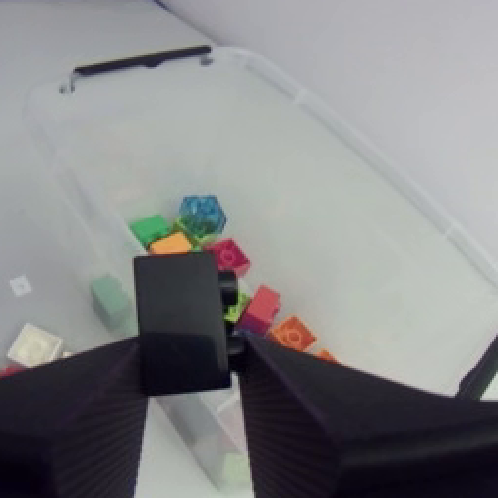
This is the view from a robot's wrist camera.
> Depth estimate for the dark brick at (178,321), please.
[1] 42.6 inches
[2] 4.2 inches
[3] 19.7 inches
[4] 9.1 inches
2
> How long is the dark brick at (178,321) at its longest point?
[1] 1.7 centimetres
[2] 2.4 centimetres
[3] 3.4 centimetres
3
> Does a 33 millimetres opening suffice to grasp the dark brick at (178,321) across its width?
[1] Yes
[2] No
1
